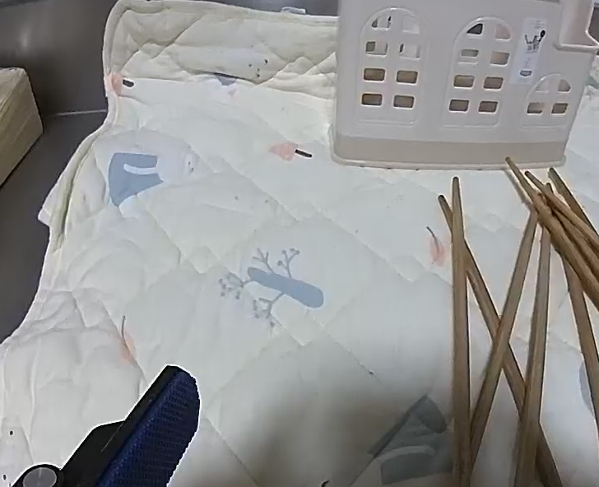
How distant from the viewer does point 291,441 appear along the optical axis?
0.21 meters

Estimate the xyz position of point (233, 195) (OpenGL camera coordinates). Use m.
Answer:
(-0.046, 0.032, -0.344)

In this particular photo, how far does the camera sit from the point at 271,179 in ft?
1.17

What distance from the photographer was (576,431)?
7.99 inches

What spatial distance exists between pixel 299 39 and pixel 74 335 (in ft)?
0.94

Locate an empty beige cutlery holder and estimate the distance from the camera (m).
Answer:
(459, 76), 0.319 m

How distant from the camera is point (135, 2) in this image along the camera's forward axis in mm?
379

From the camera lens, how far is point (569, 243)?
29.1cm

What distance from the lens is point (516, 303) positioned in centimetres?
26.3

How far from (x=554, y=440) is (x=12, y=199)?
411 mm

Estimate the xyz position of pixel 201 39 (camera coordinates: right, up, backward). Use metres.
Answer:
(-0.089, 0.169, -0.400)

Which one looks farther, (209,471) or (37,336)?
(37,336)

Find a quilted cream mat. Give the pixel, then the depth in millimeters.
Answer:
(249, 224), 321 millimeters

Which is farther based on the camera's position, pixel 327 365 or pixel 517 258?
pixel 517 258

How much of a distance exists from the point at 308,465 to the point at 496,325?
0.13 m

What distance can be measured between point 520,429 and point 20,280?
0.31 m

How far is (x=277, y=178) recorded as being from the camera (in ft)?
1.17

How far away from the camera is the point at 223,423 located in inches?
8.67

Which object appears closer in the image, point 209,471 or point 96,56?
point 209,471
